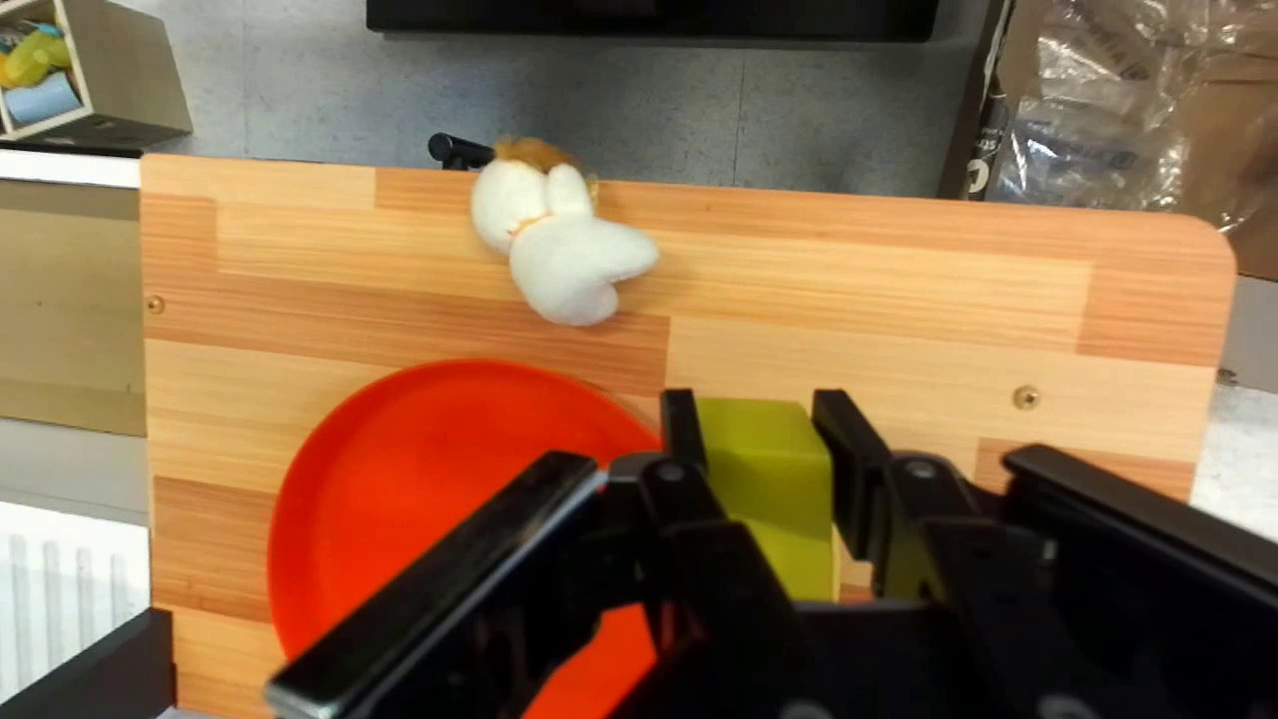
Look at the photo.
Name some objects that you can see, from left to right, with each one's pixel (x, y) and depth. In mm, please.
1. white ribbed radiator: [67, 581], 373 mm
2. cardboard box: [71, 302], 434 mm
3. red plate: [415, 451], 296 mm
4. white plush toy: [531, 205], 238 mm
5. clear plastic bag: [1113, 120], 711 mm
6. cardboard box: [1229, 122], 691 mm

